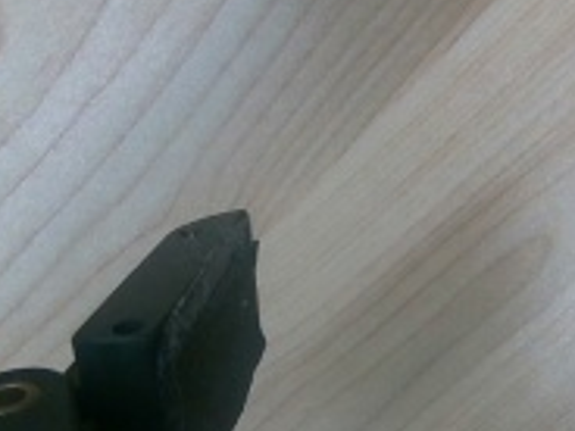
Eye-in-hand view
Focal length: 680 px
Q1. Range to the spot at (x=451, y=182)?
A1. 6.1 in

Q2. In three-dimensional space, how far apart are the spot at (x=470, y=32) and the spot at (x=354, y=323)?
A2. 2.9 in

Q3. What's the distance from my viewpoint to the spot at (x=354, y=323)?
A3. 6.3 in

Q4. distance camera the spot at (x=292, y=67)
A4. 6.4 in

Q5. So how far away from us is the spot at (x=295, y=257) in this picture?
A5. 6.4 in

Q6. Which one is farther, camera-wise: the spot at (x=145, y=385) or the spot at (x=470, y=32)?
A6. the spot at (x=470, y=32)

